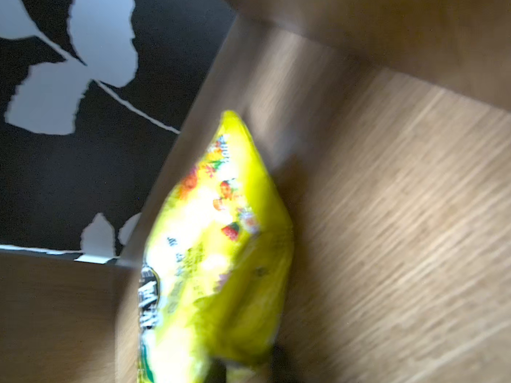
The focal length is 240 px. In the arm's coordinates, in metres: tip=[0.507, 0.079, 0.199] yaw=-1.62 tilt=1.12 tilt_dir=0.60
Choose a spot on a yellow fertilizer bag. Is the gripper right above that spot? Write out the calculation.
Yellow fertilizer bag: at (219, 244)
Going straight down, the gripper lands at: (270, 351)
Error right in the picture ≈ -0.019 m
Error up in the picture ≈ 0.044 m
Picture right, in the arm's axes = (cos(yaw), sin(yaw)) = (cos(-1.62), sin(-1.62)) = (-0.049, -0.999)
Picture up, in the arm's axes = (-sin(yaw), cos(yaw)) = (0.999, -0.049)
Move = error right · picture right + error up · picture up = -0.019 · (-0.049, -0.999) + 0.044 · (0.999, -0.049) = (0.045, 0.017) m
New position = tip + move = (0.507, 0.079) + (0.045, 0.017) = (0.552, 0.096) m
Distance to move = √(0.045² + 0.017²) = 0.048 m
Lined up (within 0.02 m)? 0.048 ≥ 0.02, so no
